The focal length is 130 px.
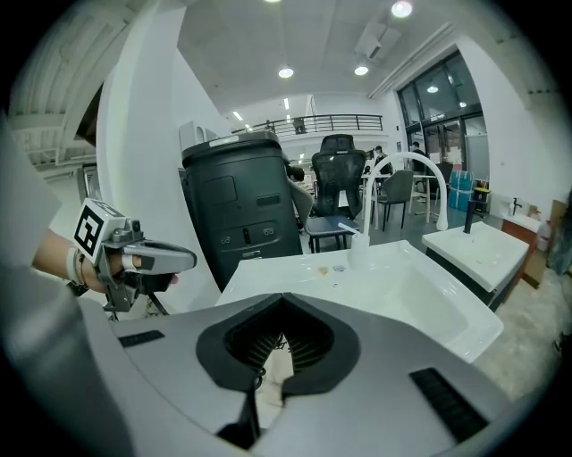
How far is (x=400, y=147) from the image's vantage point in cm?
379.2

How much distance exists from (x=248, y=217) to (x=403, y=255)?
2.239 ft

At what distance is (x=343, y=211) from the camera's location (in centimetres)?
122.6

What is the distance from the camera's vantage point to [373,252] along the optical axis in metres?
0.44

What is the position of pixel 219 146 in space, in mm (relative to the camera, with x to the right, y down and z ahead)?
(-280, -345, 494)

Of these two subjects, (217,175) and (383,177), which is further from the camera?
(383,177)

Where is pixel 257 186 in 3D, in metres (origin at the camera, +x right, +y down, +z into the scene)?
(-0.129, -0.193, 0.621)

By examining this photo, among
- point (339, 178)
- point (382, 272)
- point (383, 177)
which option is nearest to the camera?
point (382, 272)

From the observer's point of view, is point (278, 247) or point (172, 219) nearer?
point (172, 219)

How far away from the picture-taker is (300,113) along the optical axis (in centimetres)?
443.5

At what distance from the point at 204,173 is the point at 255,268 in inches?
19.54

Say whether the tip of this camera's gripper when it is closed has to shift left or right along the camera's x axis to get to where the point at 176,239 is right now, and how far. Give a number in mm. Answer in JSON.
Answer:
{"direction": "left", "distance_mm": 444}

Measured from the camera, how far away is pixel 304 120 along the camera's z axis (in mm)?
4530

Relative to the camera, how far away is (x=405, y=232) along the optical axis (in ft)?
4.78

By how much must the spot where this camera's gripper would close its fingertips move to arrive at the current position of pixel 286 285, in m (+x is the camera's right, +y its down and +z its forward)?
(0.012, 0.135, 0.310)

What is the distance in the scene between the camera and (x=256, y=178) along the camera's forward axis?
610mm

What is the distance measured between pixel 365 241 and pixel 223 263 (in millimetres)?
691

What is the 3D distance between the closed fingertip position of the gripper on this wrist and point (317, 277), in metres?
0.35

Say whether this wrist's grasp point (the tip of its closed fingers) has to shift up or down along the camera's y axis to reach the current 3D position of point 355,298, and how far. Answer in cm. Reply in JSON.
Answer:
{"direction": "down", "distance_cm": 19.4}

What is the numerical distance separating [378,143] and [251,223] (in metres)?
6.66

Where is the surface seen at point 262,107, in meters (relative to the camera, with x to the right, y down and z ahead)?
(-0.891, -4.737, 4.257)

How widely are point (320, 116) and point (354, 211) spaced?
526.6cm

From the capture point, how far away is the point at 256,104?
418.0 centimetres

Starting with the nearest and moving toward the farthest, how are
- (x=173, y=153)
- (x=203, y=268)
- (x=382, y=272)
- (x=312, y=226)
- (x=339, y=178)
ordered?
1. (x=382, y=272)
2. (x=173, y=153)
3. (x=203, y=268)
4. (x=312, y=226)
5. (x=339, y=178)

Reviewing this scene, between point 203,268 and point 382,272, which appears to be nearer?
point 382,272

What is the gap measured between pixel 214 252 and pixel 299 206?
56.5 cm

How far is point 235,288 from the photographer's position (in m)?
0.41
